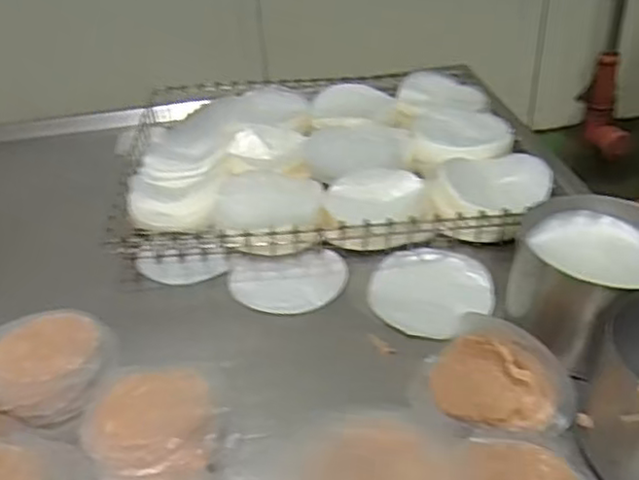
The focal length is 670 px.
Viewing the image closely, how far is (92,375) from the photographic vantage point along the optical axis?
0.598 m

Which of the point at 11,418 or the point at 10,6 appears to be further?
the point at 10,6

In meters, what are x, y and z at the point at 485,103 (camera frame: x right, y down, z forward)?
(0.241, -0.198, 0.966)

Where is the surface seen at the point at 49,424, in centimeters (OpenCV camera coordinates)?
(-23.0, 15.7, 56.9)

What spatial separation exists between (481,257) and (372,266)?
0.396 feet

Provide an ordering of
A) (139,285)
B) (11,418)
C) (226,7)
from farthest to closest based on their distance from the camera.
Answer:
(226,7) → (139,285) → (11,418)

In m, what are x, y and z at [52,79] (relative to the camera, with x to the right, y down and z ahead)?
(-0.914, -0.550, 2.292)

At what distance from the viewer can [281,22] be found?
245.4cm

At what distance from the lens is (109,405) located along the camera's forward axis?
1.806 ft

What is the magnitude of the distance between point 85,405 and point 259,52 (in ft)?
5.416

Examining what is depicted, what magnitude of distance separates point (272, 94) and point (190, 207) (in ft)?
1.001

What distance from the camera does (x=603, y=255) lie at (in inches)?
24.52

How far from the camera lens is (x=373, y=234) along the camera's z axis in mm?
709

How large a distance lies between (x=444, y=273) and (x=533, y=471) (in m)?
0.271

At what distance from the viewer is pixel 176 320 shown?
0.672 m

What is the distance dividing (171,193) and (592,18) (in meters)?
1.714

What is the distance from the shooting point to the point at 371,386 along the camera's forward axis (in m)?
0.596

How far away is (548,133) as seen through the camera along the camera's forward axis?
2286mm

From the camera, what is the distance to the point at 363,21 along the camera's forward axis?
2481 mm

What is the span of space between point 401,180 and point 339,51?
183.8 centimetres

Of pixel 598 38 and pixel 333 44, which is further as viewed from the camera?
pixel 333 44

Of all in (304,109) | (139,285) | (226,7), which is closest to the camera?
(139,285)

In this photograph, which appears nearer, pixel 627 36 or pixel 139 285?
pixel 139 285
